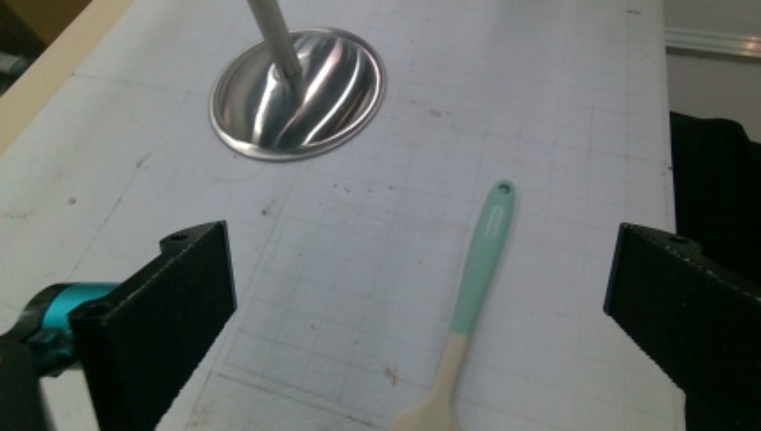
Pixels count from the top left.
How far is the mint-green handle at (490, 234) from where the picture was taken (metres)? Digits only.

0.25

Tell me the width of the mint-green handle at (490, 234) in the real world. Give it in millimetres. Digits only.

17

